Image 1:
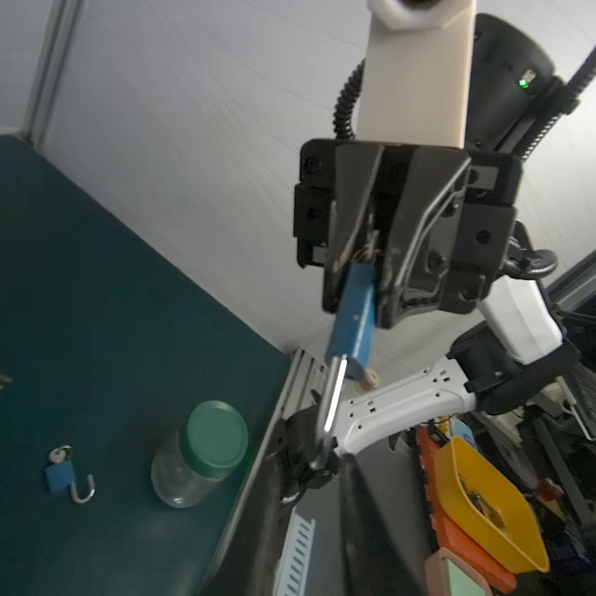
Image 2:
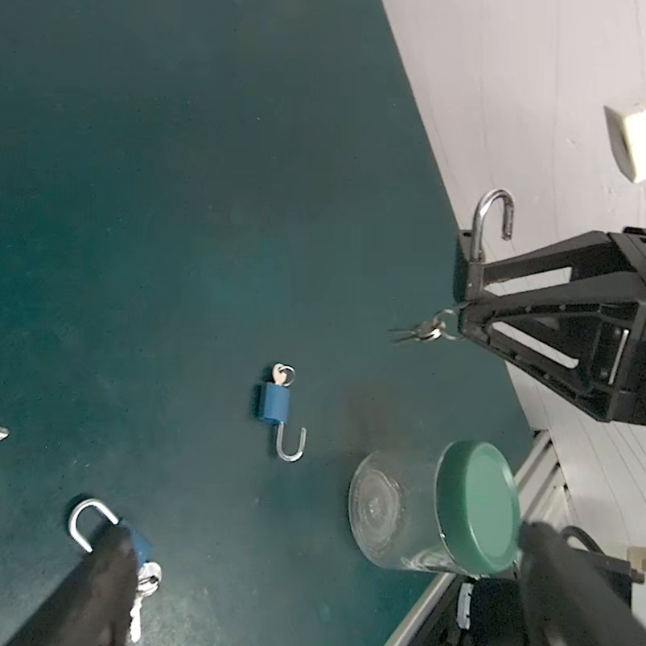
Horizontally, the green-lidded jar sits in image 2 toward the right.
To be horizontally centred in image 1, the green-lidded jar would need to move right.
